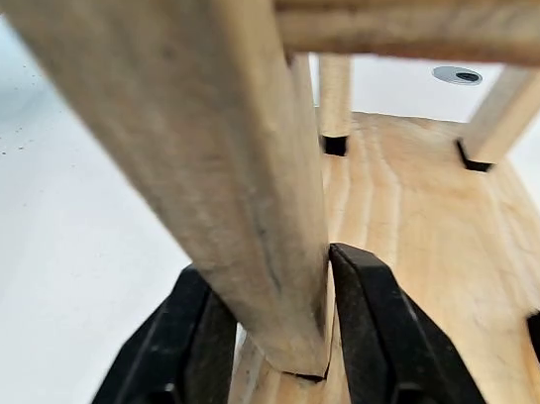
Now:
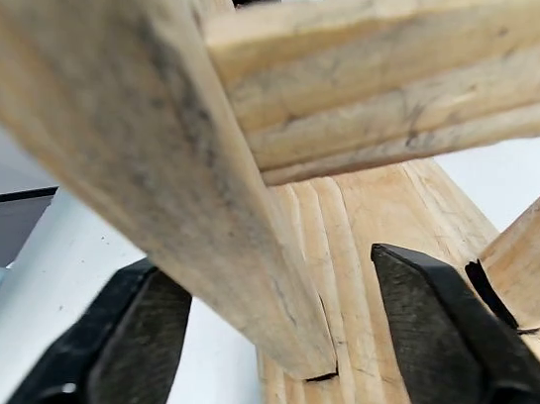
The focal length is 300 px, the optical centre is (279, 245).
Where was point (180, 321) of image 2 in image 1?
on the gripper
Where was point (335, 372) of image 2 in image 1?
on the gripper
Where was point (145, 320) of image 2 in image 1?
on the gripper
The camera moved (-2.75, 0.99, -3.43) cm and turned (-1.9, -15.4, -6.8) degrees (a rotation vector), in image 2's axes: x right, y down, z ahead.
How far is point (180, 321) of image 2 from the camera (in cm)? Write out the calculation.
Same point in image 1: it moves with the camera, so can't triangulate
Estimated depth ≈ 7.6 cm
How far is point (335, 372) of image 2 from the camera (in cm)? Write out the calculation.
Same point in image 1: it moves with the camera, so can't triangulate
Estimated depth ≈ 11.1 cm
